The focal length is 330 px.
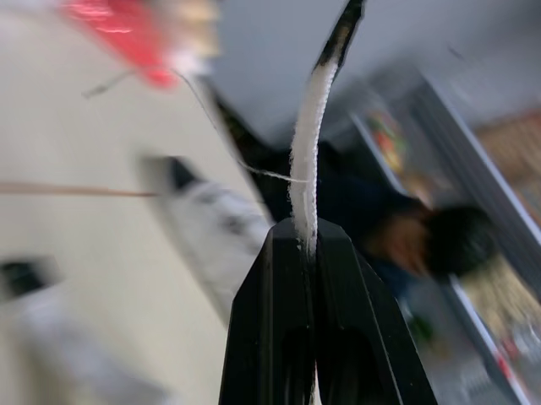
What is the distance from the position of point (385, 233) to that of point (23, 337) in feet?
2.749

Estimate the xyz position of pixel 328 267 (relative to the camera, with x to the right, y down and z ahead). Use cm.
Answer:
(1.2, 1.3, 6.8)

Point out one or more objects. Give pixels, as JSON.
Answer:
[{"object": "strap", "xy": [310, 126]}]

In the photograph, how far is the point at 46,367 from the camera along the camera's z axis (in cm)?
17.4

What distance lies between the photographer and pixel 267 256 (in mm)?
71

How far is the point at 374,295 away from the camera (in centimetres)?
6.5

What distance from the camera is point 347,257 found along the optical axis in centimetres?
7.0

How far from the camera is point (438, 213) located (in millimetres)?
847

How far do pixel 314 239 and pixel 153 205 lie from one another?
0.279m

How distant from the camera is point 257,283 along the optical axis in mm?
68

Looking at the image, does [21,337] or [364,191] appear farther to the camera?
[364,191]

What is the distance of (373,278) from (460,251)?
86.8 cm

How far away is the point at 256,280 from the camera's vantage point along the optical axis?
6.9 cm

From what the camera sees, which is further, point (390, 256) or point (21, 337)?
point (390, 256)

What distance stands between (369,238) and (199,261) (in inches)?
26.64

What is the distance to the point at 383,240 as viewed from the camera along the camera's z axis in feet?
2.919

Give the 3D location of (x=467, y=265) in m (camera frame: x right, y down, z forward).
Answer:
(0.482, 0.157, 0.808)
